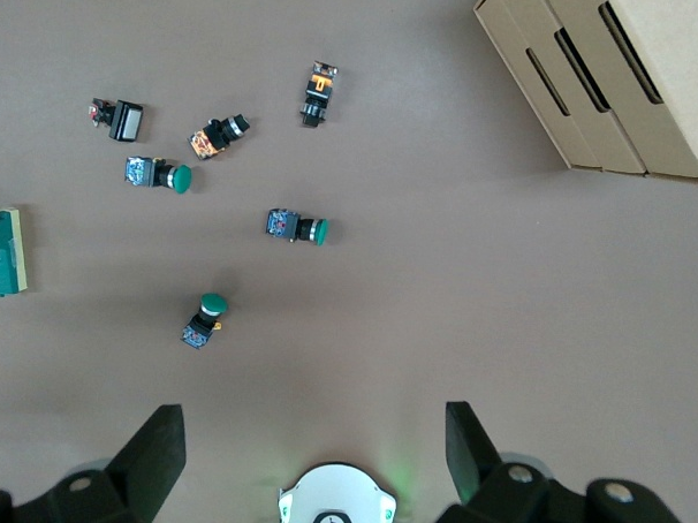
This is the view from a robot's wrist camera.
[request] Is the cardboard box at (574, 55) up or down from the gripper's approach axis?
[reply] The gripper should go up.
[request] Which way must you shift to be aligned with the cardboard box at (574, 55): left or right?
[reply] For the cardboard box at (574, 55), it's right.
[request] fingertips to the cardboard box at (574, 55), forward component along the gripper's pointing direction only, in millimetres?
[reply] 272 mm.
